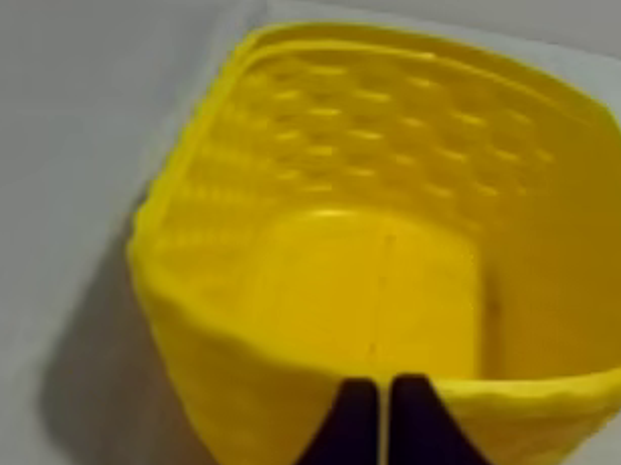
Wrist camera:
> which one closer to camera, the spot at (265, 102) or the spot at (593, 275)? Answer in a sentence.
The spot at (593, 275) is closest.
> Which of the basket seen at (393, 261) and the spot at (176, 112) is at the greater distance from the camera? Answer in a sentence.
My answer is the spot at (176, 112).
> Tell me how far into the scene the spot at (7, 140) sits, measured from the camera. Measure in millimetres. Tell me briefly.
Roughly 472 millimetres from the viewpoint.
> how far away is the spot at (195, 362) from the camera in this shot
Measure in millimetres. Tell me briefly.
Close to 247 millimetres.
